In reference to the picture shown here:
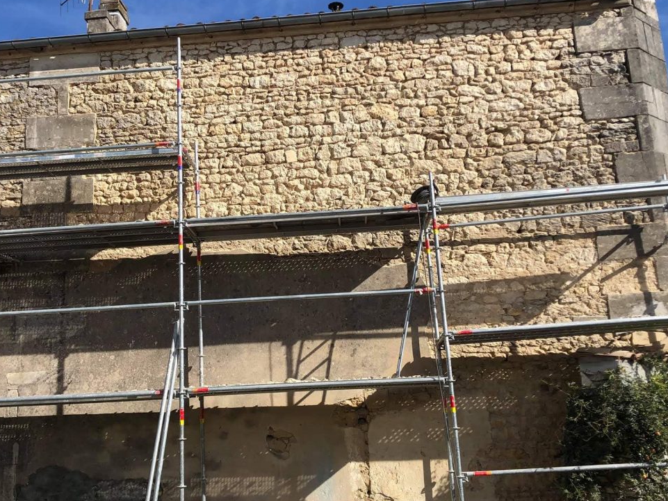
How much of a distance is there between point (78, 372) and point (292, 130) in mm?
3307

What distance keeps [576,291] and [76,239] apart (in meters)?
4.91

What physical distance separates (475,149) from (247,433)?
3.67 meters

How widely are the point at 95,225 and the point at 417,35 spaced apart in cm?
399

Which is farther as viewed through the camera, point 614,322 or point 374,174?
point 374,174

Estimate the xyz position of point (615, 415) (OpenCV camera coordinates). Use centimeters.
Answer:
(232, 137, 605)

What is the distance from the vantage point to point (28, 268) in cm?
731

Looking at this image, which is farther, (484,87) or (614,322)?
(484,87)

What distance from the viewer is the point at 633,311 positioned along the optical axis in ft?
23.2

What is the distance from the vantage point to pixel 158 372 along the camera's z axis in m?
6.94

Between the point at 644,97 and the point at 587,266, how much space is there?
6.19 feet

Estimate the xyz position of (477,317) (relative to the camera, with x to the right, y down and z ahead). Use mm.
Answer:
(1389, 649, 7070)

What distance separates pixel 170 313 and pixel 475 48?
4276 millimetres

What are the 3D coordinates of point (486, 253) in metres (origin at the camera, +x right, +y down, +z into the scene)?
(1.51, 0.03, 7.21)

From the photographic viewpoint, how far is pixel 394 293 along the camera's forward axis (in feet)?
20.6

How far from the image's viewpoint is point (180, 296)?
6213mm

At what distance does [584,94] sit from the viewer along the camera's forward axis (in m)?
7.61

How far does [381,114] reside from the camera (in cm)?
767

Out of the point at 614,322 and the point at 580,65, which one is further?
the point at 580,65

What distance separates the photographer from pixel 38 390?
698 centimetres

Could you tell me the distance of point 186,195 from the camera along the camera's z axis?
7.55m
